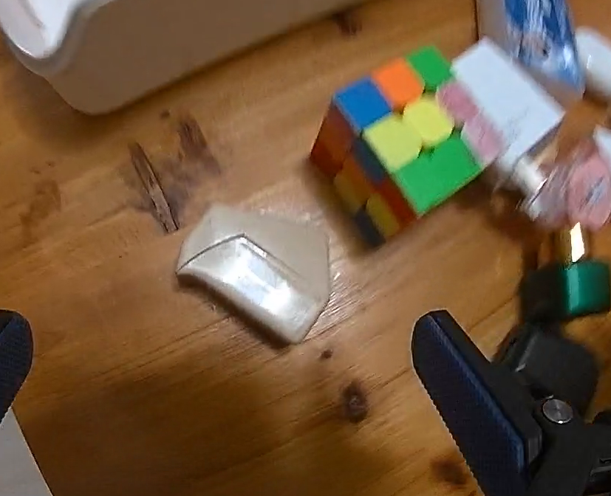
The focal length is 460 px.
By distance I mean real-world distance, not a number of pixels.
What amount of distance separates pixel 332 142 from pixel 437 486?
0.536 feet

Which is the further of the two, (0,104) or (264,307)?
(0,104)

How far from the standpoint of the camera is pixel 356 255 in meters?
0.201

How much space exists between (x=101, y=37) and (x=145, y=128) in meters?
0.064

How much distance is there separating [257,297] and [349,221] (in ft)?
0.200

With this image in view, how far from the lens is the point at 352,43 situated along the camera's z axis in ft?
0.735

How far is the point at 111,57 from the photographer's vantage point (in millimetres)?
151

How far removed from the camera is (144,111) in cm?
19.8

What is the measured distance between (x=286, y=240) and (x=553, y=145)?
15.4 cm

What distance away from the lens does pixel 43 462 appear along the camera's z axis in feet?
0.525

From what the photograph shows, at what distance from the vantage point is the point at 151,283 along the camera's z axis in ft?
0.604

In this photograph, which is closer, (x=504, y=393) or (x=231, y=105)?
(x=504, y=393)

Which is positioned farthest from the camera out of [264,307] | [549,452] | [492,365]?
[264,307]

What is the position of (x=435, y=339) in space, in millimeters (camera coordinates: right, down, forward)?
(31, 22, 104)

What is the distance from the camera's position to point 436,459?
18.9cm

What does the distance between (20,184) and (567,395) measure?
27.6 centimetres

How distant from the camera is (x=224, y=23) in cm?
17.5

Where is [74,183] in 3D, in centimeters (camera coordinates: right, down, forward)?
(-10.5, -2.8, 18.6)

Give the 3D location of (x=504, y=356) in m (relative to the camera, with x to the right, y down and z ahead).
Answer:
(0.093, 0.052, 0.193)

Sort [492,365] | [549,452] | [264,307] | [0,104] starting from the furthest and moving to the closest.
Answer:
[0,104] > [264,307] > [492,365] > [549,452]

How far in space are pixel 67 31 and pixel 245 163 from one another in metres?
0.099

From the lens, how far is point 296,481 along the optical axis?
178 mm

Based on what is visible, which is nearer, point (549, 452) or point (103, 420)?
point (549, 452)
